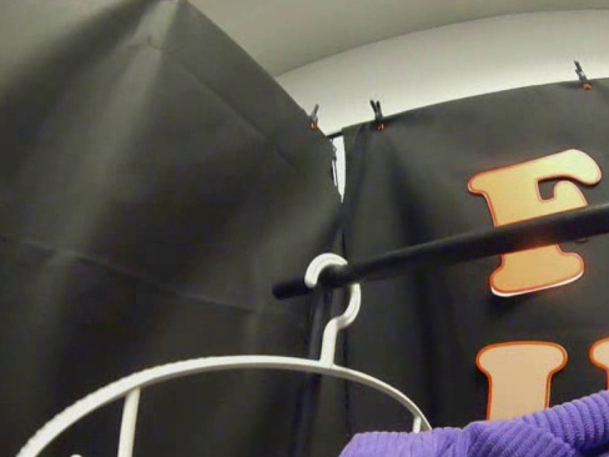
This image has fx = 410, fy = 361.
point (x=438, y=373) z distance from camera ... 0.594 m
point (x=381, y=31) depth ... 2.301 m
measured distance point (x=438, y=373) to point (x=362, y=31) ... 2.462 m
point (x=182, y=305) camera distance ... 0.467 m
point (x=150, y=104) z-depth ... 0.533 m
point (x=362, y=31) depth ... 2.314 m
